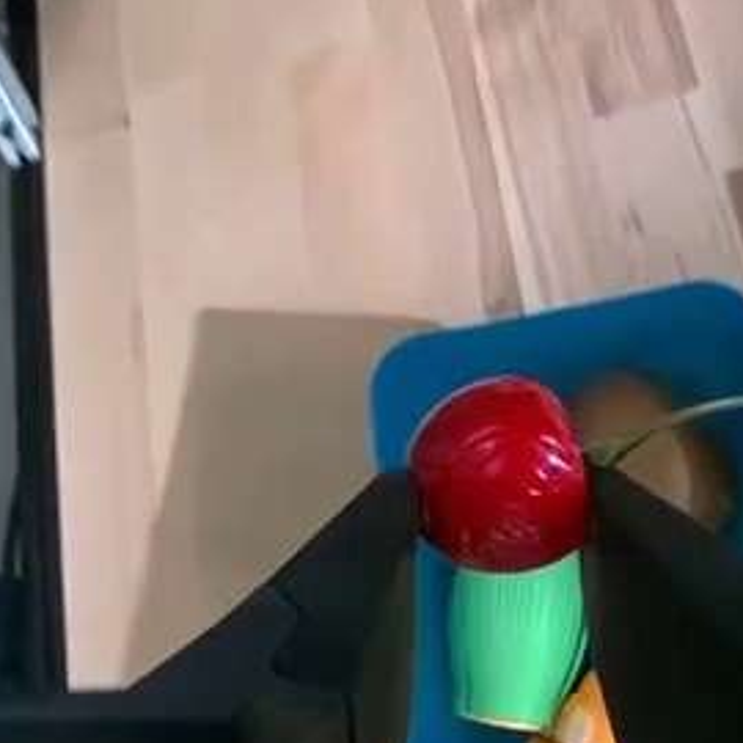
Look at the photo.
Judging by the image, how wide do you think the red cherry is?
[a] 4 millimeters [b] 19 millimeters [c] 2 millimeters [d] 9 millimeters
b
